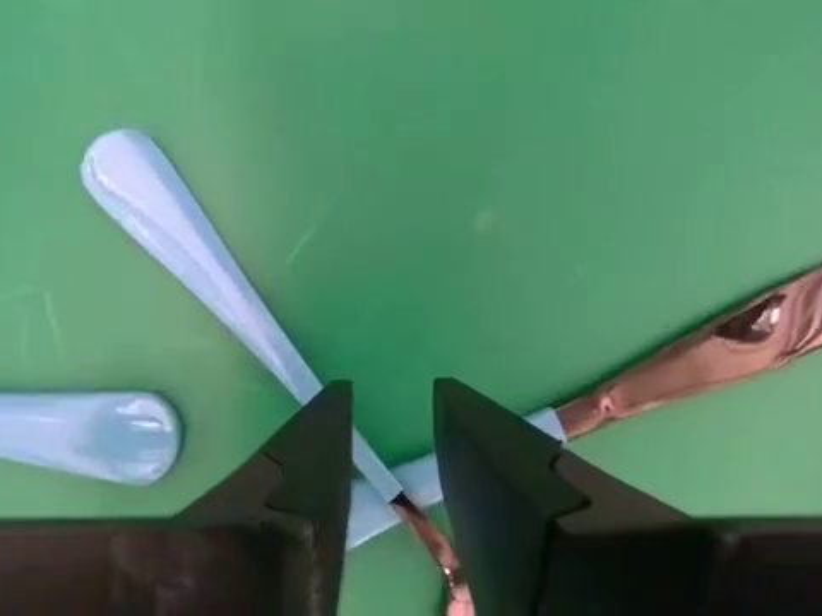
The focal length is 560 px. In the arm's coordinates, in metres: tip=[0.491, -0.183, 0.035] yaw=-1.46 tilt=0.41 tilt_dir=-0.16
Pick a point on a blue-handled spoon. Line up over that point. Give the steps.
Blue-handled spoon: at (201, 254)
Spot straight below the gripper: (372, 394)
Gap right in the picture ≈ -0.042 m
Gap up in the picture ≈ 0.035 m
Picture right, in the arm's axes = (cos(yaw), sin(yaw)) = (cos(-1.46), sin(-1.46)) = (0.111, -0.994)
Picture up, in the arm's axes = (-sin(yaw), cos(yaw)) = (0.994, 0.111)
Move = gap right × picture right + gap up × picture up = -0.042 × (0.111, -0.994) + 0.035 × (0.994, 0.111) = (0.030, 0.046) m
Goal = tip + move = (0.491, -0.183) + (0.030, 0.046) = (0.521, -0.137) m
Distance to move = √(0.030² + 0.046²) = 0.055 m
Already lined up (within 0.02 m)? 0.055 ≥ 0.02, so no
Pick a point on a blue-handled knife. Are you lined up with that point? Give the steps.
Blue-handled knife: at (744, 329)
Spot straight below the gripper: (372, 394)
Gap right in the picture ≈ 0.099 m
Gap up in the picture ≈ 0.017 m
Picture right, in the arm's axes = (cos(yaw), sin(yaw)) = (cos(-1.46), sin(-1.46)) = (0.111, -0.994)
Picture up, in the arm's axes = (-sin(yaw), cos(yaw)) = (0.994, 0.111)
Move = gap right × picture right + gap up × picture up = 0.099 × (0.111, -0.994) + 0.017 × (0.994, 0.111) = (0.028, -0.097) m
Goal = tip + move = (0.491, -0.183) + (0.028, -0.097) = (0.519, -0.280) m
Distance to move = √(0.028² + (-0.097)²) = 0.101 m
Lined up (within 0.02 m)? 0.101 ≥ 0.02, so no
